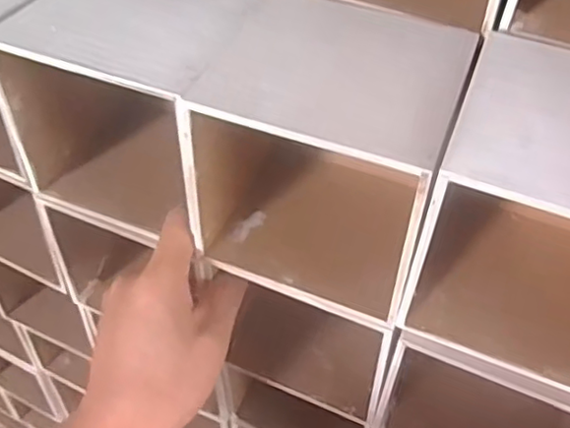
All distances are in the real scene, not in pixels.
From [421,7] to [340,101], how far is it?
10.3 cm

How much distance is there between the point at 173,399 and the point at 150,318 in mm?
41

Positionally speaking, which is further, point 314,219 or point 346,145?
point 314,219

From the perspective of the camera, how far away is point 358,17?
31.3 centimetres

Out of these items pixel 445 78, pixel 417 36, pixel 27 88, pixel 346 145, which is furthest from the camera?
pixel 27 88

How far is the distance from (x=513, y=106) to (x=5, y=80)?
0.808ft

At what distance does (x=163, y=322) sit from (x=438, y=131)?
0.542 feet

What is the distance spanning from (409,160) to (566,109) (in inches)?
2.91

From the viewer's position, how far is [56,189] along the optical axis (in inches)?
14.88

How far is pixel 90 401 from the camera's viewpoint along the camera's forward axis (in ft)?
1.083

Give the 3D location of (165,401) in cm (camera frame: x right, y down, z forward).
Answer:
(-5.7, 8.9, 31.7)

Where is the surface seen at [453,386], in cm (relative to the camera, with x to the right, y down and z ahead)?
(11.0, 10.9, 41.0)

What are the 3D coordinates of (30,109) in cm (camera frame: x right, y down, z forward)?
(-13.8, -5.8, 33.9)

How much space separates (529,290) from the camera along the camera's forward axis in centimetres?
31.8

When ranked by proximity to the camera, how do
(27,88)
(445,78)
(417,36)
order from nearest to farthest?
(445,78) → (417,36) → (27,88)

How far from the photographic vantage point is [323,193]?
1.208 ft

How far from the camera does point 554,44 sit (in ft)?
0.963

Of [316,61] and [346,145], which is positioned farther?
[316,61]

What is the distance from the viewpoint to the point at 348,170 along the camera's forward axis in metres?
0.374

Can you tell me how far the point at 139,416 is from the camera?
31.3 centimetres

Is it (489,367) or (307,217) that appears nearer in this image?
(489,367)

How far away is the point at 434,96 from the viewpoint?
0.860ft

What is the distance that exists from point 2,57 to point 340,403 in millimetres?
285
